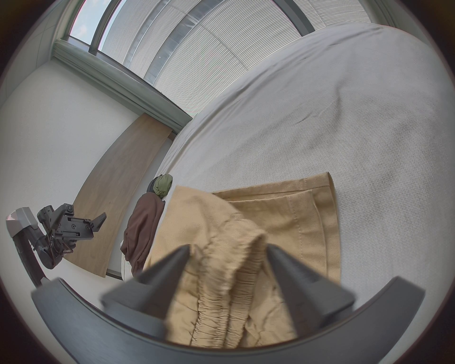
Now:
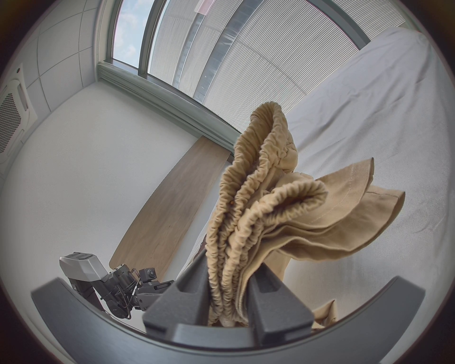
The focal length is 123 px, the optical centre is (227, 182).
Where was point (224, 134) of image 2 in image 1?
[166, 110]
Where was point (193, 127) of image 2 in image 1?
[135, 105]
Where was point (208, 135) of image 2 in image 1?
[150, 112]
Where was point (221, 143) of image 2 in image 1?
[163, 121]
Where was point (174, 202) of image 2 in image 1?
[113, 178]
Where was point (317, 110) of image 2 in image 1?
[243, 83]
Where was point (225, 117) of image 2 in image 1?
[168, 94]
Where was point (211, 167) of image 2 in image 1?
[151, 143]
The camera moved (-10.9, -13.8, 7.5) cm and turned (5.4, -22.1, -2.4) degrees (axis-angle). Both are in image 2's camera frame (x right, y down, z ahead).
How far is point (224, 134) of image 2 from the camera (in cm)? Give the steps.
In image 1: (166, 110)
Lens distortion: too large to triangulate
Depth by eye ≈ 122.2 cm
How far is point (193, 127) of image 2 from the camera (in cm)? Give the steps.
In image 1: (135, 105)
Lens distortion: too large to triangulate
Depth by eye ≈ 127.5 cm
